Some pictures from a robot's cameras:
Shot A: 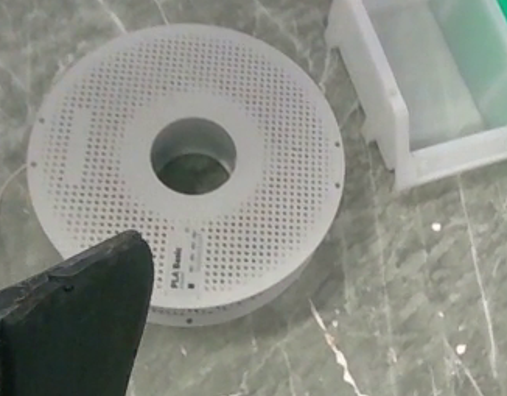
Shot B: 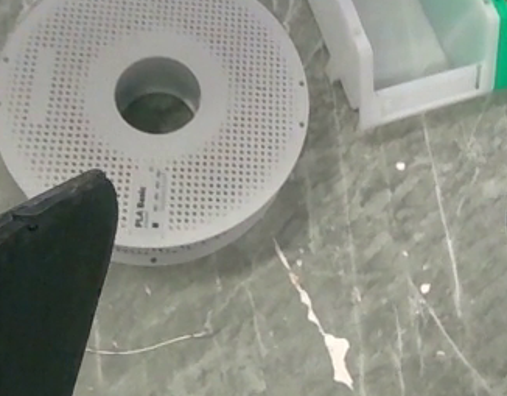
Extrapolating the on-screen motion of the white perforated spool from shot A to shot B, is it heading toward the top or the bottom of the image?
the top

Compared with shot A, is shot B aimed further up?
no

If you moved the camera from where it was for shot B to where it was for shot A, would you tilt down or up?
up

